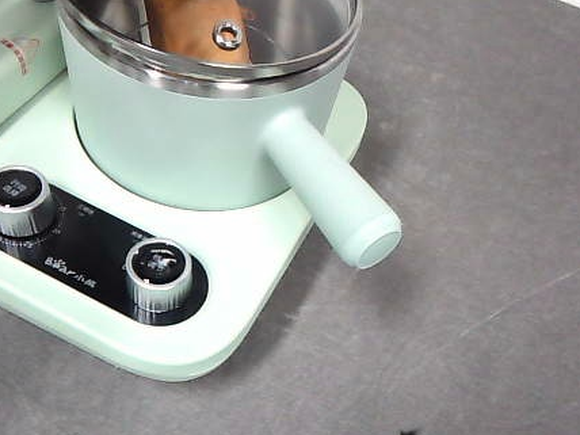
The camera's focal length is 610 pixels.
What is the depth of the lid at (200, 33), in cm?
29.4
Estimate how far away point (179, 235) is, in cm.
33.7
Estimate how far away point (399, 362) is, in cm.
37.4
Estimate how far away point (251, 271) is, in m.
0.33
